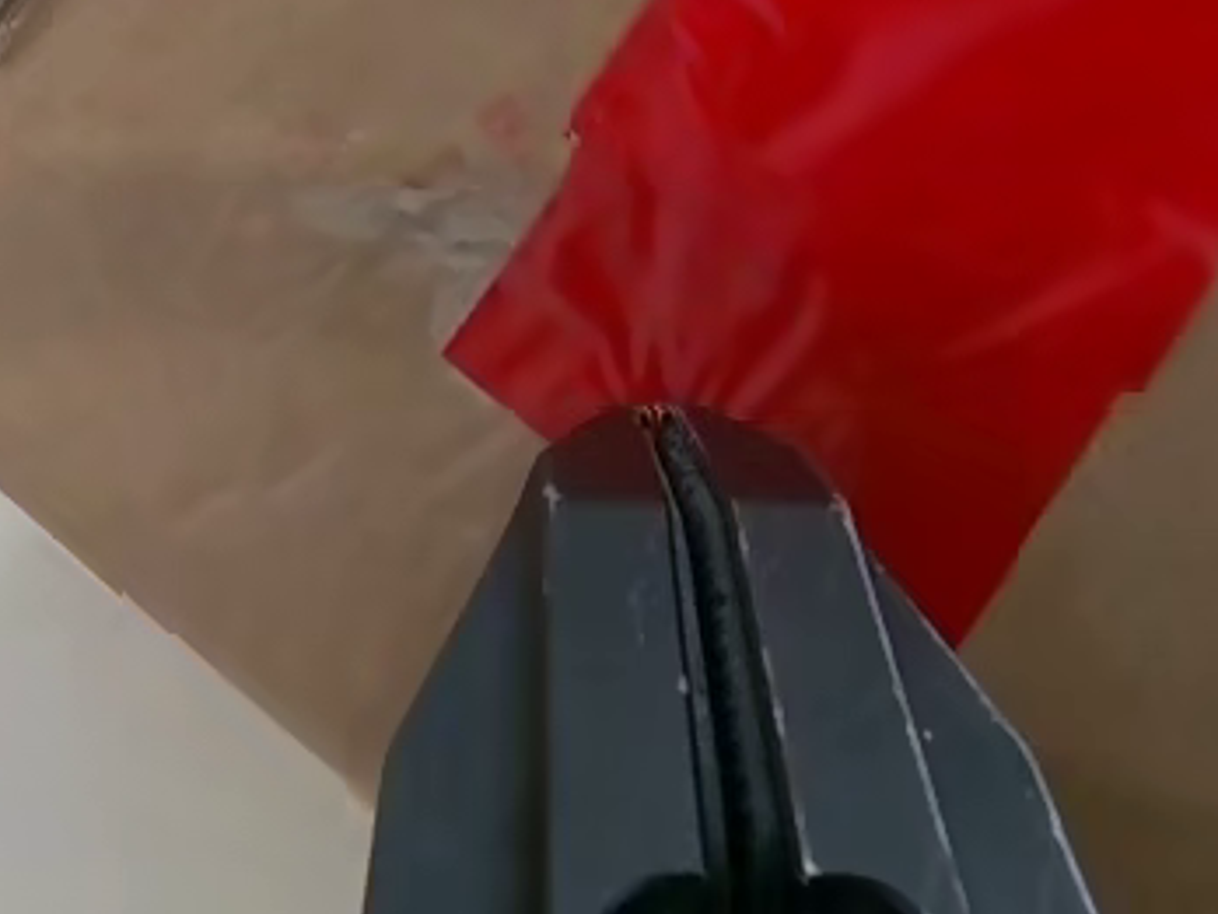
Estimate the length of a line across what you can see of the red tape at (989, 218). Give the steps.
Physical span ≈ 4.7 cm
Opposite edges: (644, 8), (1177, 332)
Apparent span = √((1177 - 644)² + (332 - 8)²) = 624 px
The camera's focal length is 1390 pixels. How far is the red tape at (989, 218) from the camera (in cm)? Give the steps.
Distance from the camera = focal length × physical span / apparent span = 1390 × 4.7 / 624 = 10.5 cm
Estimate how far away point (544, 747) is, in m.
0.06
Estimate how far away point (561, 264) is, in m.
0.11
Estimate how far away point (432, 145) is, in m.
0.11
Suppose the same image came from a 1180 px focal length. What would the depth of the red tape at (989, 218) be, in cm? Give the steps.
Distance from the camera = focal length × physical span / apparent span = 1180 × 4.7 / 624 = 8.9 cm
